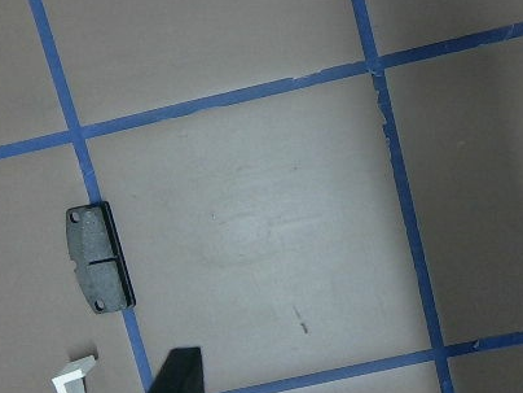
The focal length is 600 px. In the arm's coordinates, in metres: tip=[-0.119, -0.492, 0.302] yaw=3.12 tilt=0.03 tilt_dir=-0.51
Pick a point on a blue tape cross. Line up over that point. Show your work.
Blue tape cross: at (38, 1)
Going straight down, the gripper lands at: (366, 175)
Offset right in the image ≈ -0.248 m
Offset up in the image ≈ 0.140 m
Image right, in the arm's axes = (cos(yaw), sin(yaw)) = (cos(3.12), sin(3.12)) = (-1.000, 0.022)
Image up, in the arm's axes = (-sin(yaw), cos(yaw)) = (-0.022, -1.000)
Move = offset right × image right + offset up × image up = -0.248 × (-1.000, 0.022) + 0.140 × (-0.022, -1.000) = (0.245, -0.145) m
Goal = tip + move = (-0.119, -0.492) + (0.245, -0.145) = (0.126, -0.637) m
Length of the move = √(0.245² + (-0.145)²) = 0.285 m
Lined up to begin with (within 0.02 m)? 0.285 ≥ 0.02, so no
